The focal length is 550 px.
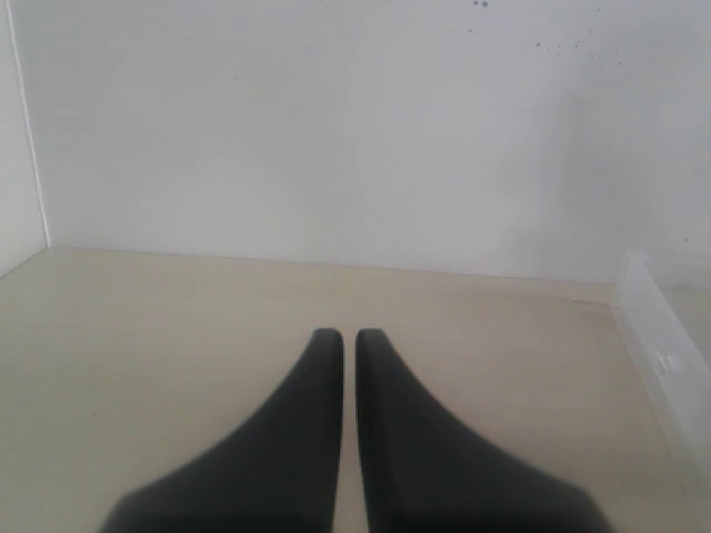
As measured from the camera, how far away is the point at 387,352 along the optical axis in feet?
0.352

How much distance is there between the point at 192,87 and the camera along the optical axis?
59.1cm

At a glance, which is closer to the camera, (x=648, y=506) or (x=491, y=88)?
(x=648, y=506)

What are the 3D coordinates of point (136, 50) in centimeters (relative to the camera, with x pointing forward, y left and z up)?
(58.2, 22.9, 20.2)

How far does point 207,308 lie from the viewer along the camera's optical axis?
0.560m

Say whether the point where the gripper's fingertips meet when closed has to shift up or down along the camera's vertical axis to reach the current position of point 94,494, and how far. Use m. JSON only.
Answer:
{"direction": "down", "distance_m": 0.124}

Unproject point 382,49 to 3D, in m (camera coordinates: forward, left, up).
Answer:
(0.558, -0.030, 0.196)

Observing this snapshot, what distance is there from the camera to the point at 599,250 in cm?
62.5

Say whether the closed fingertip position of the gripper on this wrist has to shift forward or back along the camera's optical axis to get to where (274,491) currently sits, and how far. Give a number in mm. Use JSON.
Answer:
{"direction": "back", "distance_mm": 63}

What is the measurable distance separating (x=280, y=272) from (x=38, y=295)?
0.827 feet

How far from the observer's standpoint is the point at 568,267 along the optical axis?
637 millimetres

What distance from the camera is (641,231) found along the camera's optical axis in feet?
2.008

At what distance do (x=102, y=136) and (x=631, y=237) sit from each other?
0.605m

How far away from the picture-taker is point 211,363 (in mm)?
471

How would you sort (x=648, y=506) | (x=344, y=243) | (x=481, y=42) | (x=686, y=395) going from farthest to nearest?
1. (x=344, y=243)
2. (x=481, y=42)
3. (x=686, y=395)
4. (x=648, y=506)

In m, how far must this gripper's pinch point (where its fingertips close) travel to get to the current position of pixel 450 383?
0.355

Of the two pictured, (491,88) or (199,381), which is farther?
(491,88)

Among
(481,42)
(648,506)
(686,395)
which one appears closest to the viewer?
(648,506)

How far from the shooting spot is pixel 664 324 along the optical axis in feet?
1.503

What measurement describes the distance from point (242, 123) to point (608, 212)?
1.357 feet

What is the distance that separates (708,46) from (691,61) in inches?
0.76

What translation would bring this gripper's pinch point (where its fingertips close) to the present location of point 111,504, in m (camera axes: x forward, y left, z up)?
(0.215, 0.148, -0.127)

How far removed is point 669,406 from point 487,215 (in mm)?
265

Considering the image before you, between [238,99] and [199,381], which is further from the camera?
[238,99]

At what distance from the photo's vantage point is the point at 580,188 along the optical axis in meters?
0.598

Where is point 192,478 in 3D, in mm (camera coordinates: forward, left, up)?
(62, 18, -27)

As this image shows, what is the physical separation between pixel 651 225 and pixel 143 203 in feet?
1.904
